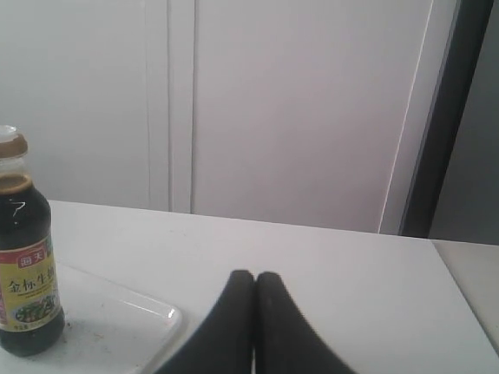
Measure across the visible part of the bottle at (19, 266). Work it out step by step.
Real size ≈ 23.1 cm
Endpoints: (1, 126), (31, 354)
Size in the image = sqrt((31 - 1)^2 + (354 - 126)^2) = 230 px
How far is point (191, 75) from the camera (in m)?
1.119
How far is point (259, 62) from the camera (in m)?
1.086
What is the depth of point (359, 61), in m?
1.055
